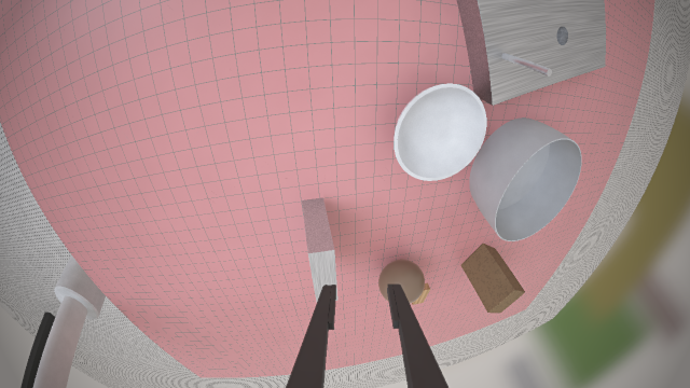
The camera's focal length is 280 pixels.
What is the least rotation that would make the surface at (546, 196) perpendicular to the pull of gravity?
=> Roughly 86°
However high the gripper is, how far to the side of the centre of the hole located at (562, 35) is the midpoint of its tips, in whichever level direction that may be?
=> Roughly 9.8 inches
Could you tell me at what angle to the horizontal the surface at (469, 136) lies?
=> Roughly 57°
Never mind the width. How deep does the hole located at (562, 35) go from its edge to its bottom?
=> Roughly 0.4 inches
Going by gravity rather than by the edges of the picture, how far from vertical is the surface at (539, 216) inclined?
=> Roughly 1°
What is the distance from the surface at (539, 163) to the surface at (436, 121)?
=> Roughly 6.7 inches
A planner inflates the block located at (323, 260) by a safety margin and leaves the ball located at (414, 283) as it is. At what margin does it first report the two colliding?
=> Roughly 2.7 inches
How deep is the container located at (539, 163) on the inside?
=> Roughly 2.0 inches
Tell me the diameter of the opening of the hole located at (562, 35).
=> Roughly 0.7 inches
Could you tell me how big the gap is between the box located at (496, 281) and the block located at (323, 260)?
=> Roughly 8.3 inches
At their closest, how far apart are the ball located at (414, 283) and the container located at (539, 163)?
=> Roughly 3.8 inches
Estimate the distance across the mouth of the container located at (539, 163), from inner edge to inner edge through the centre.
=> Roughly 5.0 inches
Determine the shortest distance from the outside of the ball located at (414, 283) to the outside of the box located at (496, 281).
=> Roughly 3.4 inches
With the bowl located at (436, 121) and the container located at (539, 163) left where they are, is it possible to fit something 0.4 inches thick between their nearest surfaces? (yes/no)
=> Yes
